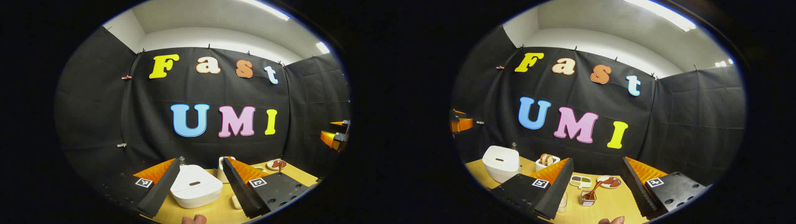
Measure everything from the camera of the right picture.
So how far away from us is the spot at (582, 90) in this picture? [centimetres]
93.1 centimetres
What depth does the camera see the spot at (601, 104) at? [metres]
0.952 metres
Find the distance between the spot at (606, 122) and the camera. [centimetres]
93.6 centimetres
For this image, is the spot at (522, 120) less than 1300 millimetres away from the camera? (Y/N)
Y
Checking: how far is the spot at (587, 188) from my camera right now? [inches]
19.8 inches
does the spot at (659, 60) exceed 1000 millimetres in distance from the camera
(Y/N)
Y
